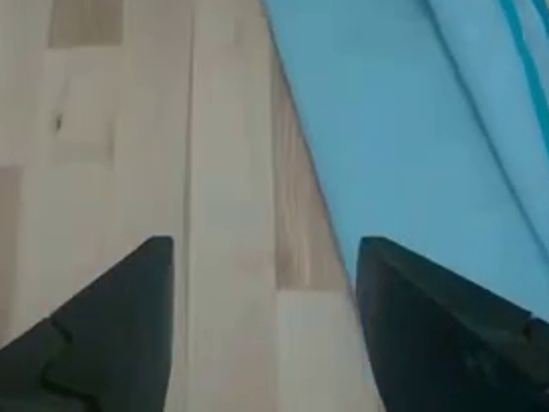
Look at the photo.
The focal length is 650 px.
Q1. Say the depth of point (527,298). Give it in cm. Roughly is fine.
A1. Around 33 centimeters

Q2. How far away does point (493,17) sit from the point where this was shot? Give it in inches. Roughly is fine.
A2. Around 14 inches

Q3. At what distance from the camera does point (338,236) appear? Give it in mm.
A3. Around 337 millimeters

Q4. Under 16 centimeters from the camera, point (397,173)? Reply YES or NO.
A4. NO

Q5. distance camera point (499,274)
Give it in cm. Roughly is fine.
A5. Around 33 centimeters

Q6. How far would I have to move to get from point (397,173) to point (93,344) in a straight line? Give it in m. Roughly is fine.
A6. Around 0.29 meters

